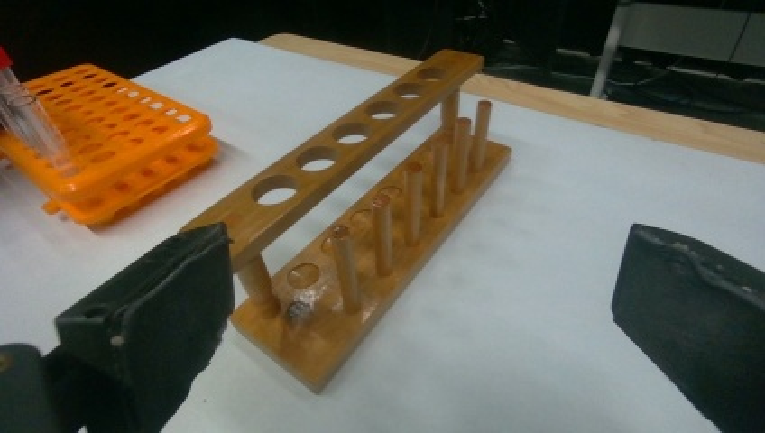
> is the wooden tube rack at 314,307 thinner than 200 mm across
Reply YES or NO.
YES.
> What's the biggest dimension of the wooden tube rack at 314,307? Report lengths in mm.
Maybe 208 mm.
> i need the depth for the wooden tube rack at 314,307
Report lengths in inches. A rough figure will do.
Roughly 9 in.
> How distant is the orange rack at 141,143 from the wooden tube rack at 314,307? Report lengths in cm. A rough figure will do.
Around 21 cm.
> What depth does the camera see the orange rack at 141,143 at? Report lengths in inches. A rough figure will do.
It's 12 in away.
